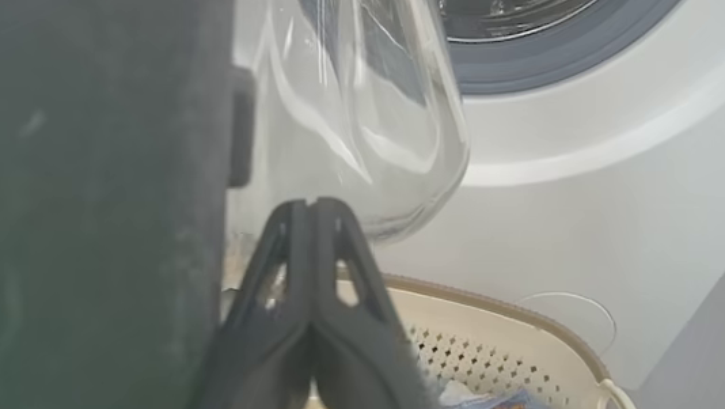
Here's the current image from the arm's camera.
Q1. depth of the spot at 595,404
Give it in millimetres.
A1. Looks like 545 mm.

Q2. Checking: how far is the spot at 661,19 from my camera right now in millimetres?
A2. It's roughly 468 mm from the lens.

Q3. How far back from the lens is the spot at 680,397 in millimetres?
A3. It's about 731 mm away.

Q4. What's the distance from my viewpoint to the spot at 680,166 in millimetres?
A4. 518 mm or so.

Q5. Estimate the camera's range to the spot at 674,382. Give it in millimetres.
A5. Around 745 mm.

